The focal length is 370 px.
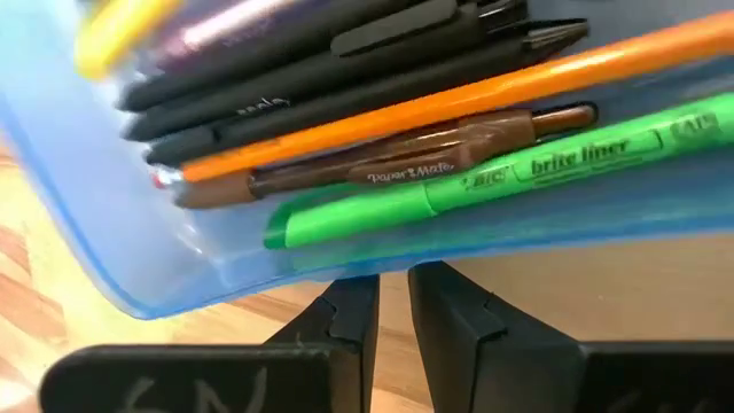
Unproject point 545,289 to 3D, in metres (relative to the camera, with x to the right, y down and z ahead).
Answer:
(0.047, 0.022, 0.098)

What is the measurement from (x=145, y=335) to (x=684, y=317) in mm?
239

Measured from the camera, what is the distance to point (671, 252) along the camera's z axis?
0.272 feet

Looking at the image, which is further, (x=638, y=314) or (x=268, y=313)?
(x=268, y=313)

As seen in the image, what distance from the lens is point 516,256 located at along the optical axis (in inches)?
4.03

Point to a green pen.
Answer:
(504, 172)

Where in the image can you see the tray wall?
[137,286]

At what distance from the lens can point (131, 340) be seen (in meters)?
0.220

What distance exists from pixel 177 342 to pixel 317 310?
0.531 feet

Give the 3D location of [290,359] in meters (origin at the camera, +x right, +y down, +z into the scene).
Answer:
(-0.007, 0.014, 0.035)

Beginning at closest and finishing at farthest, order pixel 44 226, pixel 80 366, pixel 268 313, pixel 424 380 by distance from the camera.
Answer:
pixel 80 366, pixel 424 380, pixel 268 313, pixel 44 226

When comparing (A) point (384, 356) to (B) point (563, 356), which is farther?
(A) point (384, 356)

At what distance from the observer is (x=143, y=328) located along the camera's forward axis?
21.1 cm

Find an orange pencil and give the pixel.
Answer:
[460,98]

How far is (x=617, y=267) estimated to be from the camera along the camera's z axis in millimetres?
89

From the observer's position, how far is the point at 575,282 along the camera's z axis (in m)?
0.094

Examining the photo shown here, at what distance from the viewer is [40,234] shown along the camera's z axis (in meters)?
0.271

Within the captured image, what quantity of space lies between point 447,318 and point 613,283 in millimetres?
48

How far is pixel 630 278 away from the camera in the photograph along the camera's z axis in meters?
0.088

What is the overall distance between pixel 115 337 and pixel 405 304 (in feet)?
0.679
